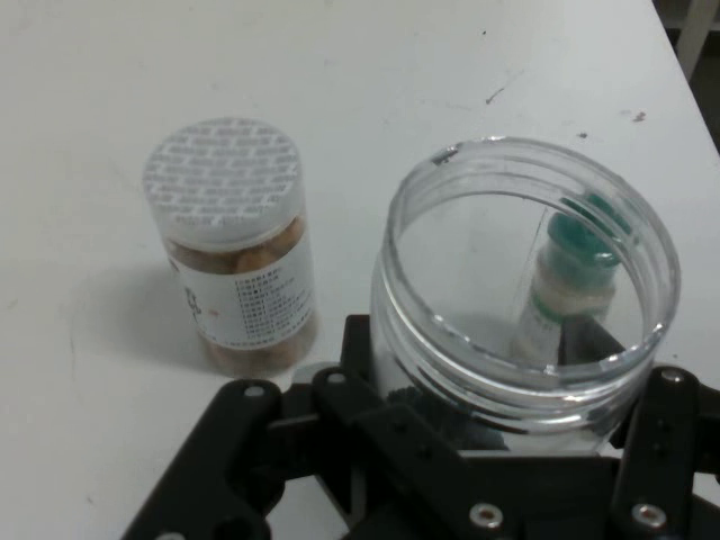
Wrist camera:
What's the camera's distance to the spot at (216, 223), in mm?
It's roughly 260 mm from the lens.
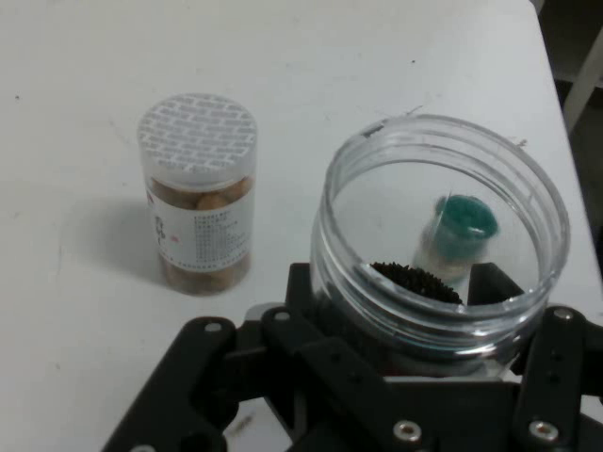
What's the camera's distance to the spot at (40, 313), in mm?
It's roughly 364 mm from the lens.
